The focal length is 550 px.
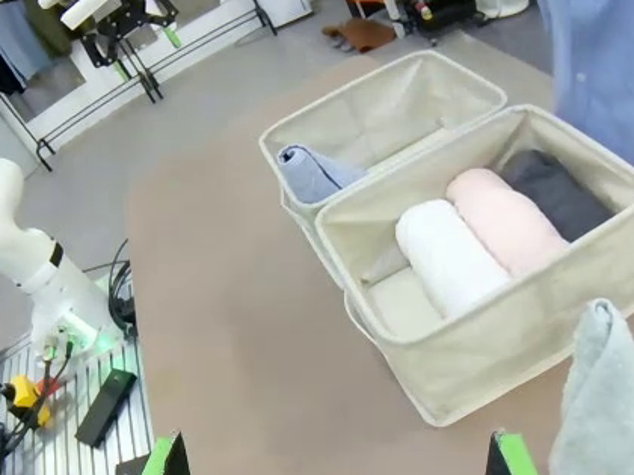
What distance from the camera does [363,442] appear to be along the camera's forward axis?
520 mm

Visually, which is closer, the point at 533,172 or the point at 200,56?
the point at 533,172

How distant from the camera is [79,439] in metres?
0.85

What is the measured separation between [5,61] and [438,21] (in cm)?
318.8

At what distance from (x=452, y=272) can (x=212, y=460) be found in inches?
13.21

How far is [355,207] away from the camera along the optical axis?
59.1 cm

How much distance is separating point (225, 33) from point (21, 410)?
4.10 meters

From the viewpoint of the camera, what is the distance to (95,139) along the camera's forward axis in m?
4.17

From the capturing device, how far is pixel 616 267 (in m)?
0.45

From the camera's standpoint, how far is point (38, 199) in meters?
3.81

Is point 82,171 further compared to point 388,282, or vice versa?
point 82,171

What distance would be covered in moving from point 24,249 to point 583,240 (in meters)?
0.88

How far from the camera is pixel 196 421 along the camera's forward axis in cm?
62.0

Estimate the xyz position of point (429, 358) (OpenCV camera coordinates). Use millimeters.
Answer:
(92, 97, 430)

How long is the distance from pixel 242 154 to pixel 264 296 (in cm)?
38.6

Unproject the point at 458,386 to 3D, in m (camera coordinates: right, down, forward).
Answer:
(0.127, 0.132, 0.466)

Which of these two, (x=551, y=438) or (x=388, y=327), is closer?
(x=551, y=438)

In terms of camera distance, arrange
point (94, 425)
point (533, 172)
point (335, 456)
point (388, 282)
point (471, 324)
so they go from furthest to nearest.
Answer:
1. point (94, 425)
2. point (388, 282)
3. point (533, 172)
4. point (335, 456)
5. point (471, 324)

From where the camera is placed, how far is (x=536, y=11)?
2.91 metres

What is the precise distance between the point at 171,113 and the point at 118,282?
9.843ft

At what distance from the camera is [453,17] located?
2.94 m

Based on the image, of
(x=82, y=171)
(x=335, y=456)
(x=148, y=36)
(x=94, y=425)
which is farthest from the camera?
(x=148, y=36)

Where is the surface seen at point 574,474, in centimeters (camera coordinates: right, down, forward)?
(19.2, 17.2, 34.7)
